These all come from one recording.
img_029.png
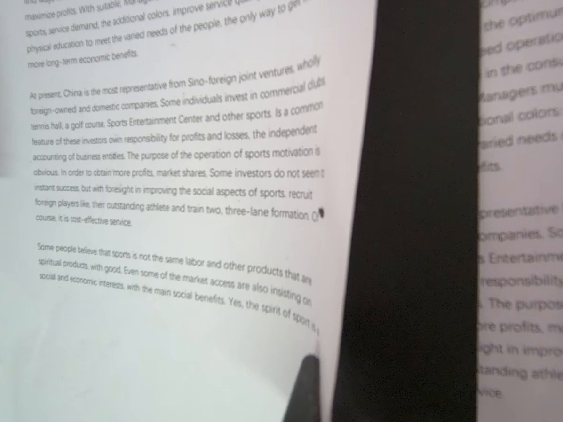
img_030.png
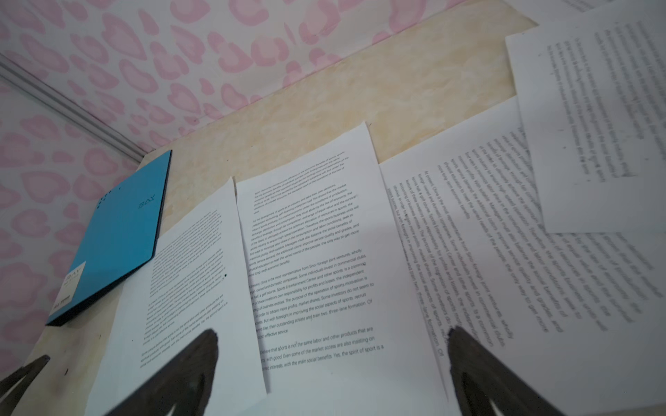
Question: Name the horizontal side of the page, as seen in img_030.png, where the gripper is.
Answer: left

